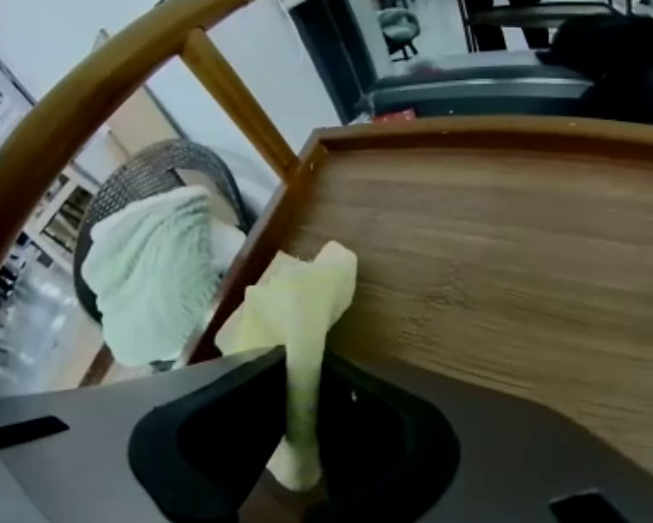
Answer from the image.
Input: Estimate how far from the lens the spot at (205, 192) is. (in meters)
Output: 0.635 m, roughly.
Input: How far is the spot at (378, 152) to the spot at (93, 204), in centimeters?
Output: That's roughly 82.4 cm.
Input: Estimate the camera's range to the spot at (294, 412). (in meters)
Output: 0.105 m, roughly.
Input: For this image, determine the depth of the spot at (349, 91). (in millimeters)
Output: I'd say 624 mm.
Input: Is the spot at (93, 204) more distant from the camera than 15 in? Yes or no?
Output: Yes.
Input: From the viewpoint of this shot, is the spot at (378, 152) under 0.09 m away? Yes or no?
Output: No.
